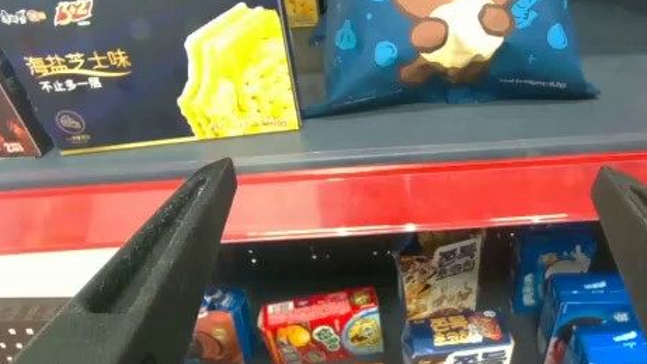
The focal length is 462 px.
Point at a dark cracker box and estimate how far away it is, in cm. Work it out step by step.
Location: (138, 50)
Edges: (12, 66), (287, 39)
Apparent size = sqrt((287 - 12)^2 + (66 - 39)^2) = 276 px
Actual size ≈ 15.7 cm
Depth = focal length * actual size / apparent size = 462 * 15.7 / 276 = 26.3 cm
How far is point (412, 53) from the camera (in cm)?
27.0
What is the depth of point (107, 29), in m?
0.249
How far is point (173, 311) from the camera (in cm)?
9.0
